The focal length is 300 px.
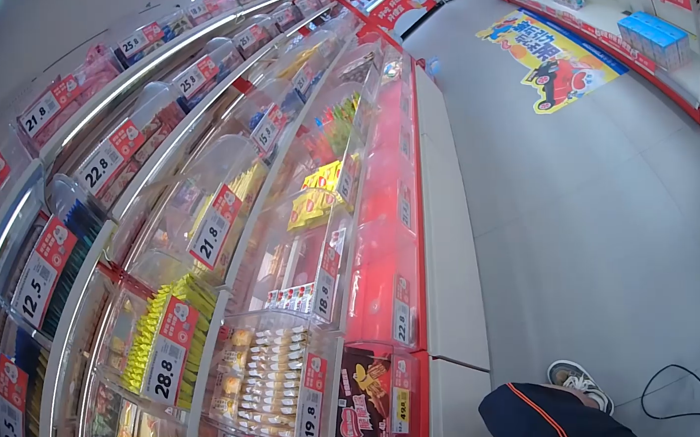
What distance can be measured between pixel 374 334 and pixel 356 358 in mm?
236

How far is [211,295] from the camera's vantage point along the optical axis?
0.496 m

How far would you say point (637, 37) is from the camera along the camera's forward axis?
57.0 centimetres

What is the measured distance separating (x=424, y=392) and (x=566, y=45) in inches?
70.15

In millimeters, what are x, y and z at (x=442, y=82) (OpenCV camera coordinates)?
(658, -1016, 2004)

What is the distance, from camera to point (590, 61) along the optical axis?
0.974 m

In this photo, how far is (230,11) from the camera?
91.0 centimetres

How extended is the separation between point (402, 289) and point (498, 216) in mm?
631

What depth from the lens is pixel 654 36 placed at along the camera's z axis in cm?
48.8

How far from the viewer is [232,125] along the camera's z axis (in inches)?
42.92

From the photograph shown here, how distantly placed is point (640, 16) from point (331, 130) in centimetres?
138.2

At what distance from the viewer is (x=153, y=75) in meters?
0.815

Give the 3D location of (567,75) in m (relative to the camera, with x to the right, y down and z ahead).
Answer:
(1.039, -0.718, 1.081)

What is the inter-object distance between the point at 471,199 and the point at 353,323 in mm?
760

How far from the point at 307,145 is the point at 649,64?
1.394 metres

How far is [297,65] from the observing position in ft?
3.861

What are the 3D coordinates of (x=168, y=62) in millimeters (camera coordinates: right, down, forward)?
(-708, -560, 874)

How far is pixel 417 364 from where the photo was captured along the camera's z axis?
615 mm
